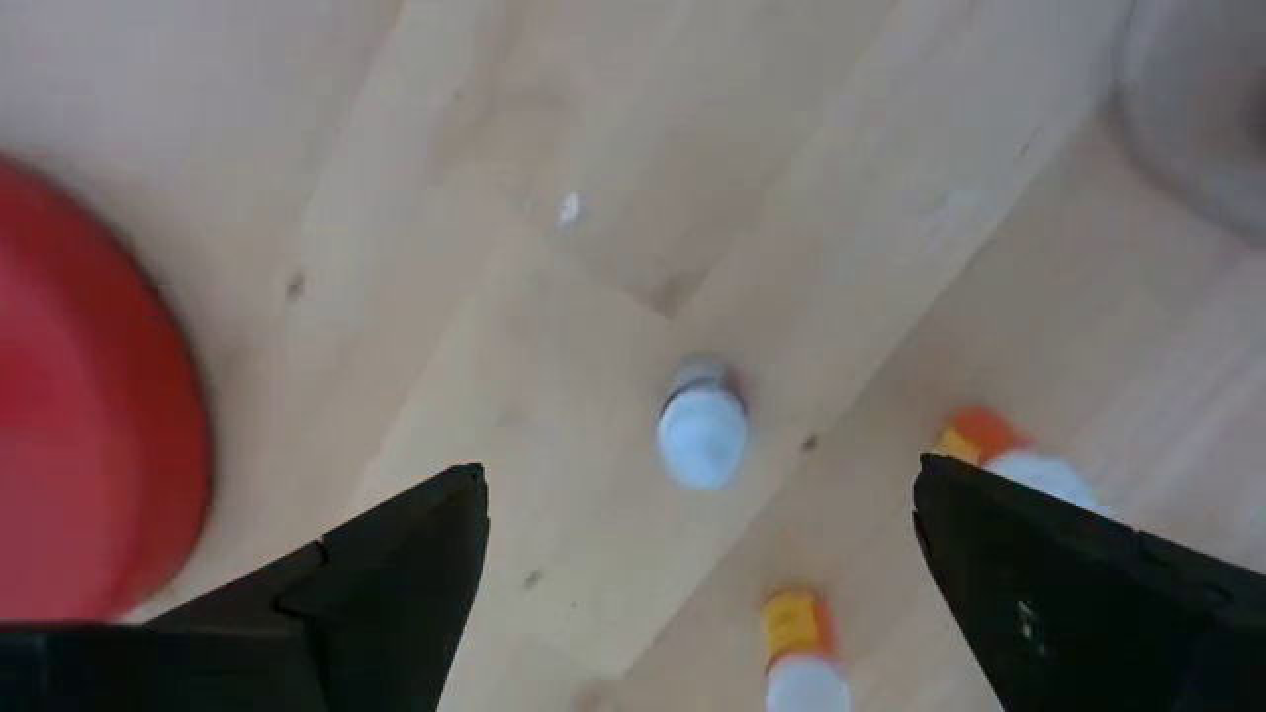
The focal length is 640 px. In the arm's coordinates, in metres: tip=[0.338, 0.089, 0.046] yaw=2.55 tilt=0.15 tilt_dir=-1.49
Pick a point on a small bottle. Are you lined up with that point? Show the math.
Small bottle: at (701, 428)
Spot straight below the gripper: (697, 443)
Gap right in the image ~ 0.001 m
Gap up in the image ~ 0.003 m
Image right, in the arm's axes = (cos(yaw), sin(yaw)) = (cos(2.55), sin(2.55)) = (-0.830, 0.558)
Image up, in the arm's axes = (-sin(yaw), cos(yaw)) = (-0.558, -0.830)
Move = gap right * image right + gap up * image up = 0.001 * (-0.830, 0.558) + 0.003 * (-0.558, -0.830) = (-0.003, -0.002) m
New position = tip + move = (0.338, 0.089) + (-0.003, -0.002) = (0.335, 0.087) m
Distance to move = sqrt((-0.003)**2 + (-0.002)**2) = 0.004 m
Lined up (within 0.02 m)? 0.004 < 0.02, so yes
